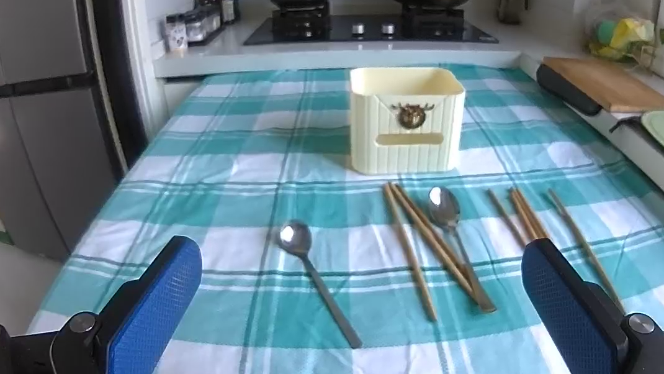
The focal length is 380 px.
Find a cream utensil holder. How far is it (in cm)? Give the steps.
Position in the image: (405, 114)
Opposite edges: (350, 121), (461, 121)
Span in the image = 461 − 350 = 111 px
True span ≈ 15.7 cm
Distance from the camera = focal length × true span ÷ span in the image = 380 × 15.7 ÷ 111 = 53.7 cm
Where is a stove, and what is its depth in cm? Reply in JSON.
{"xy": [291, 23], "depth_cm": 115.5}
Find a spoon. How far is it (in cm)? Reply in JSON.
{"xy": [295, 234], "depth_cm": 41.6}
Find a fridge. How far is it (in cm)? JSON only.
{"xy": [33, 125], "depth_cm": 92.9}
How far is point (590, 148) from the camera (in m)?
0.620
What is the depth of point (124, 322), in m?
0.068
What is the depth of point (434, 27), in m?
1.174
